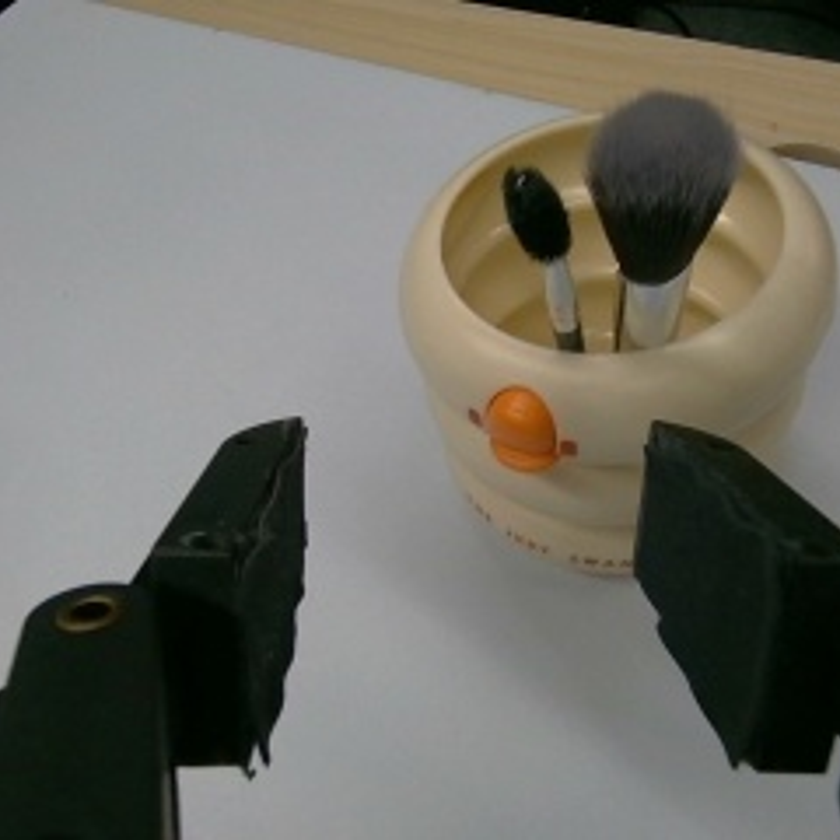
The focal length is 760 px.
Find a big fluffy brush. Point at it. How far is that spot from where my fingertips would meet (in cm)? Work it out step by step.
Where the fingertips would meet: at (458, 464), depth: about 11.2 cm
Big fluffy brush: at (659, 166), depth: about 11.3 cm
Forward = object depth - fingertip depth = 11.3 - 11.2 = 0.1 cm
Right of the fingertips: about 3.0 cm
Down from the fingertips: about -4.4 cm
Distance = sqrt(forward^2 + right^2 + down^2) = sqrt(0.1^2 + 3.0^2 + (-4.4)^2) = 5.3 cm
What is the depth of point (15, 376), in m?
0.344
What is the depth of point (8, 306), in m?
0.373
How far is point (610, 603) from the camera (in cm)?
22.4
